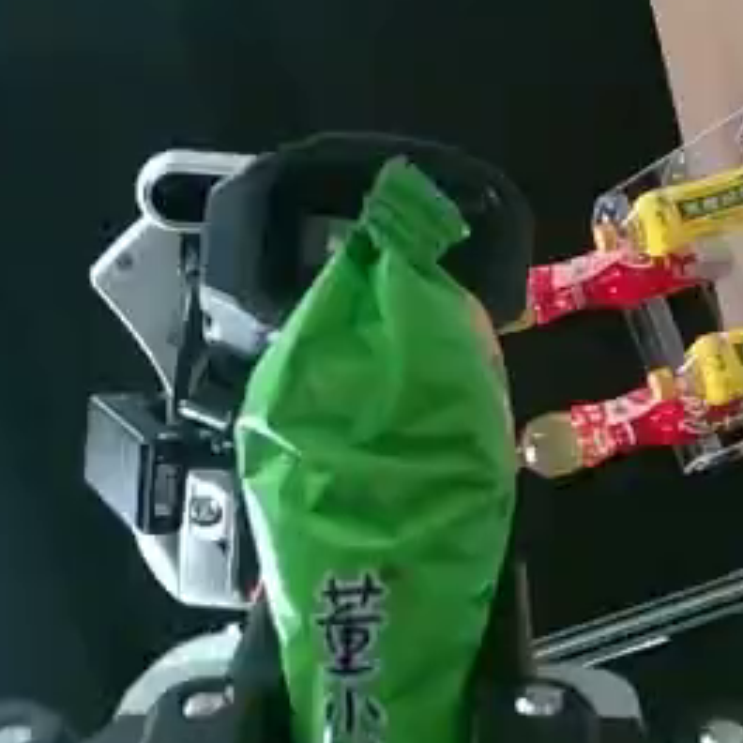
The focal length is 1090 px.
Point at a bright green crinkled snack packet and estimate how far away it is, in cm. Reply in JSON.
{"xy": [375, 417], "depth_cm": 12.1}
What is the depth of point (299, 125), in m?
1.364
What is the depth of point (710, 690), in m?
1.491
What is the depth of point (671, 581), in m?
1.574
